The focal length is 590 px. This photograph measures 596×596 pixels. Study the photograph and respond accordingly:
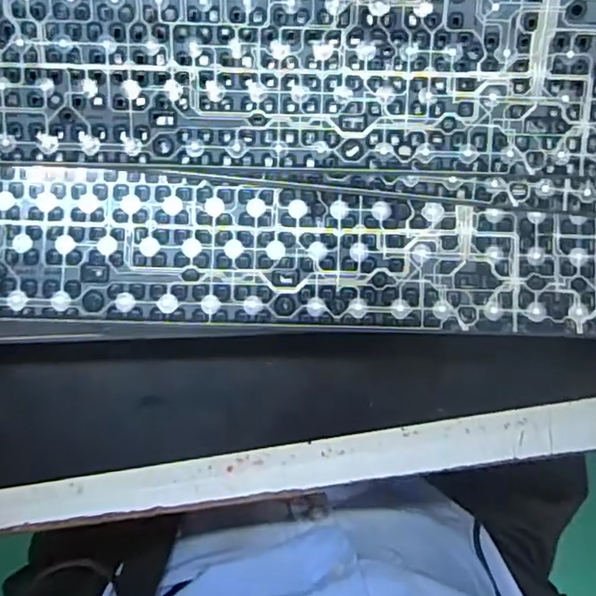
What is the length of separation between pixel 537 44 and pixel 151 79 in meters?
0.17

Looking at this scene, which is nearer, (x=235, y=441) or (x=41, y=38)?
(x=41, y=38)

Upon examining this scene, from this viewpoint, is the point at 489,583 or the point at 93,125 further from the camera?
the point at 489,583

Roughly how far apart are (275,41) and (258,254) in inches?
3.72

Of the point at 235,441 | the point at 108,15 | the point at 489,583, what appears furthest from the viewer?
the point at 489,583

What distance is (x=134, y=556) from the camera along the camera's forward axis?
51.3 cm

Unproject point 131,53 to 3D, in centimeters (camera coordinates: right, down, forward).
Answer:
(-7.3, -10.8, 24.7)

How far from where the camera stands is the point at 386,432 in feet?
1.05

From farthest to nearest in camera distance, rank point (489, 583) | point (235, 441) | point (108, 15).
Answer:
point (489, 583) → point (235, 441) → point (108, 15)

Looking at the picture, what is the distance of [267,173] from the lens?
0.26 meters

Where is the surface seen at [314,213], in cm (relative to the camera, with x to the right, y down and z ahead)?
(0.8, -3.9, 26.5)

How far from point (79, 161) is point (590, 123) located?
9.06 inches

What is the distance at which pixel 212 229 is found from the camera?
10.51 inches

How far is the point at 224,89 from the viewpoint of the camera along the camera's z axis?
252mm

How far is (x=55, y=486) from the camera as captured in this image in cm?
31.5

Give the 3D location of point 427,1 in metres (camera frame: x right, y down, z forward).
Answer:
(0.055, -0.126, 0.234)

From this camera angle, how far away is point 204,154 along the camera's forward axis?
0.858 feet

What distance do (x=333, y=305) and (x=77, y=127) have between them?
0.461 feet

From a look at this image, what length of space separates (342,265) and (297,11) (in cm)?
11.3

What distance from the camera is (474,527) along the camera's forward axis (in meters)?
0.48

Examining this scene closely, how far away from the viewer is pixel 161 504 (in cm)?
31.8

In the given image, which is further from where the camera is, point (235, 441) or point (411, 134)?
point (235, 441)

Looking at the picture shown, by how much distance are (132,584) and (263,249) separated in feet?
1.17
